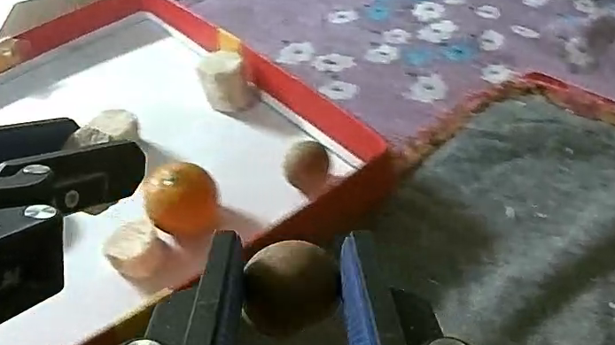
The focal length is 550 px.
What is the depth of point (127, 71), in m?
0.355
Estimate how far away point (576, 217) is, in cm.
22.5
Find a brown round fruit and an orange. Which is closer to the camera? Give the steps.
Brown round fruit: pixel (293, 279), depth ≈ 11.7 cm
Orange: pixel (180, 195), depth ≈ 22.6 cm
Depths: 11.7 < 22.6
Closer: brown round fruit
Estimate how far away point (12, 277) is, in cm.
9.2
